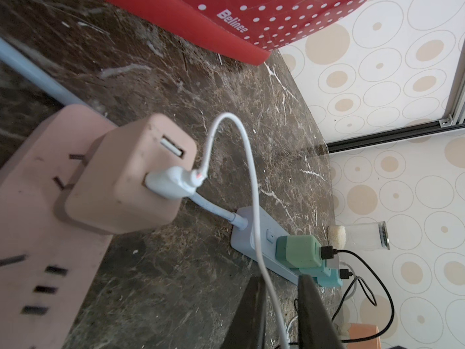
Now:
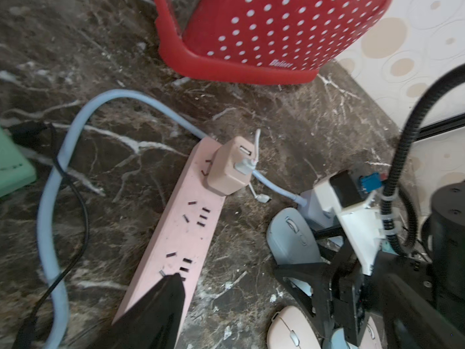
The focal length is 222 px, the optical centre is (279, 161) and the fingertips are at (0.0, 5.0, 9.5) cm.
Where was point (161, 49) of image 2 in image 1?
out of view
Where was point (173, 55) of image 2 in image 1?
out of view
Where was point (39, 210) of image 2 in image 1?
out of view
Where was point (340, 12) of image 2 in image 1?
out of view
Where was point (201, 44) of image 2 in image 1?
out of view
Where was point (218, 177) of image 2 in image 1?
[99, 200]
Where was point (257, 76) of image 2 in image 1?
[195, 27]
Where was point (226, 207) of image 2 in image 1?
[115, 245]
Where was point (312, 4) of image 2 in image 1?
out of view
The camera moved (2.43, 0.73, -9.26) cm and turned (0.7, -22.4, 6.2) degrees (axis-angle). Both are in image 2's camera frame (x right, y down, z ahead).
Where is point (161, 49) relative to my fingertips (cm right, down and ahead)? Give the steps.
In image 1: out of view, so can't triangulate
Depth by eye ≈ 22.3 cm
Right of the camera ≈ -11.8 cm
Down from the camera ≈ -10.5 cm
From the fingertips = (right, down, depth) − fingertips = (-11.8, -10.5, 22.3) − (0.0, 5.0, 9.5) = (-11.8, -15.5, 12.8) cm
If I closed now, would that point be between the fingertips? no
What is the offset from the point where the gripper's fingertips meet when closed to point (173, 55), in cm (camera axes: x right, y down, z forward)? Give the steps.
In image 1: out of view, so can't triangulate
Depth by eye ≈ 22.3 cm
Right of the camera ≈ -10.6 cm
Down from the camera ≈ -10.0 cm
From the fingertips = (right, down, depth) − fingertips = (-10.6, -10.0, 22.3) − (0.0, 5.0, 9.5) = (-10.6, -15.0, 12.8) cm
If I closed now, would that point be between the fingertips? no
